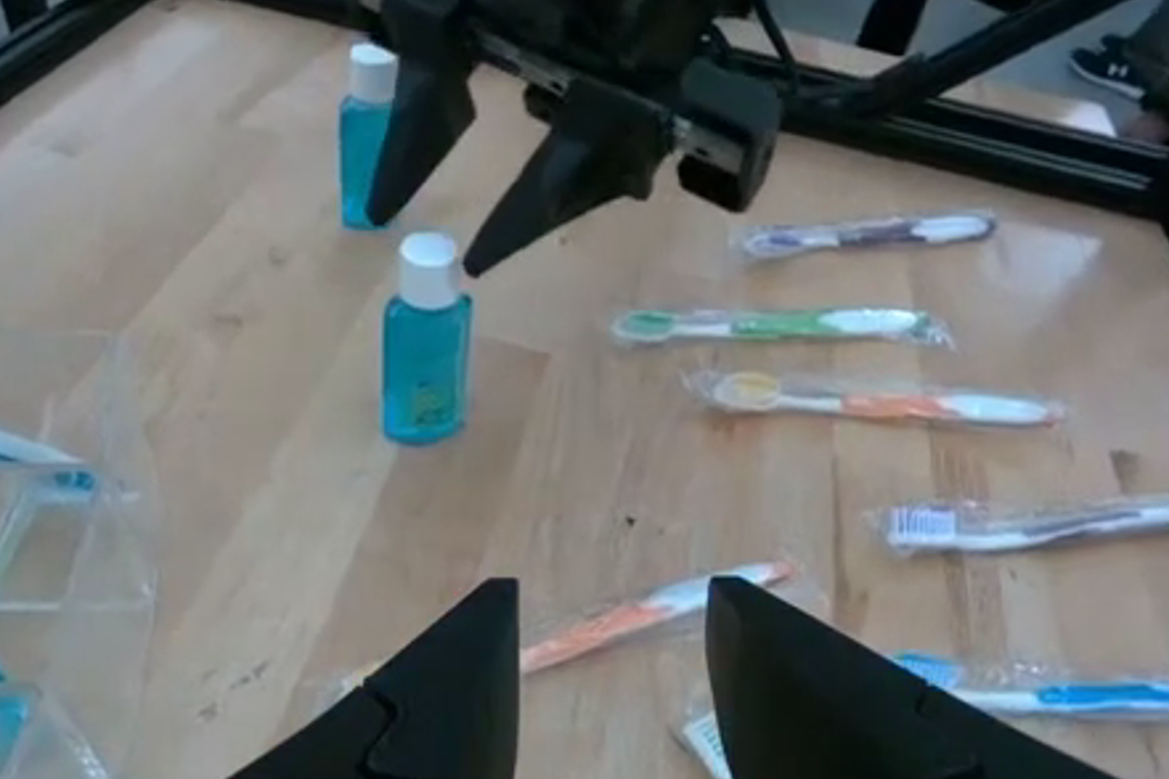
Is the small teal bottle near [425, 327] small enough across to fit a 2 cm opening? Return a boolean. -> False
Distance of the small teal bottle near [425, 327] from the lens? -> 0.323 m
